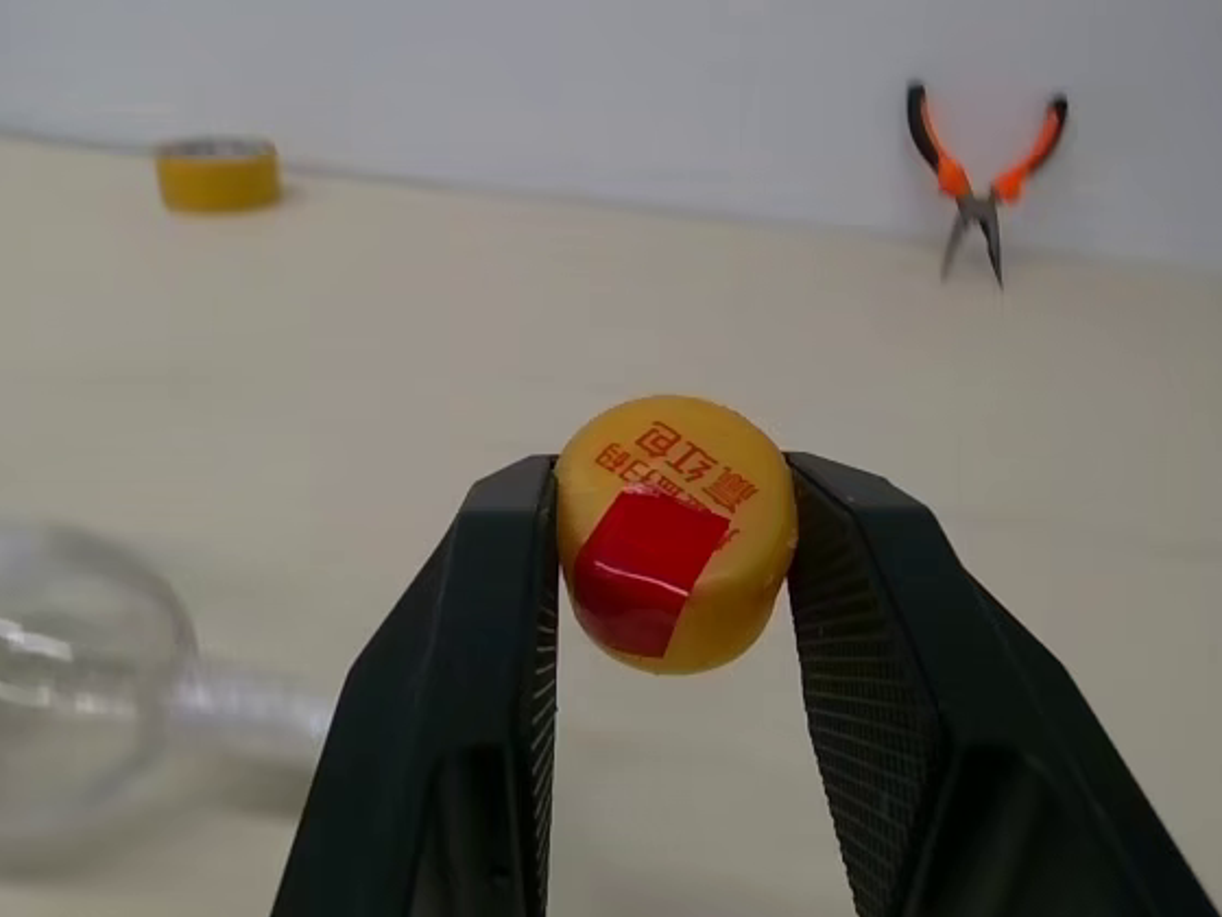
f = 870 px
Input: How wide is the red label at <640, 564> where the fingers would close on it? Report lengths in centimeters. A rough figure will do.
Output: Around 1 centimeter across.
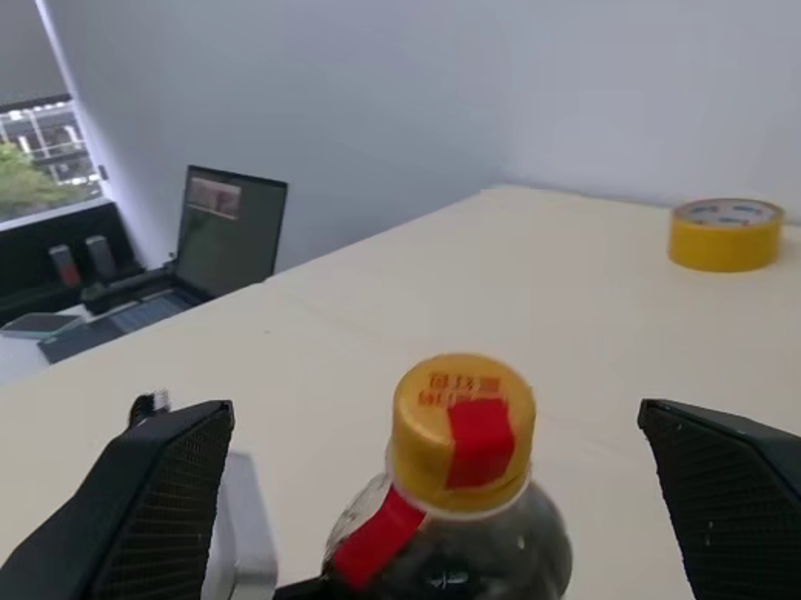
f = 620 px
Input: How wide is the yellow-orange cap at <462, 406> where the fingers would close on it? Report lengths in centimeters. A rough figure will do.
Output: Around 3 centimeters across.
